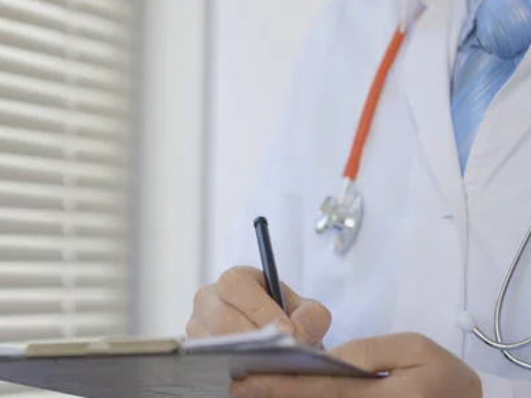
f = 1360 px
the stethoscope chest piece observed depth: 1.30 m
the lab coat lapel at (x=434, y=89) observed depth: 1.30 m
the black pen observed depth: 1.10 m
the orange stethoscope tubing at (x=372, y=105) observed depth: 1.34 m
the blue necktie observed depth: 1.30 m
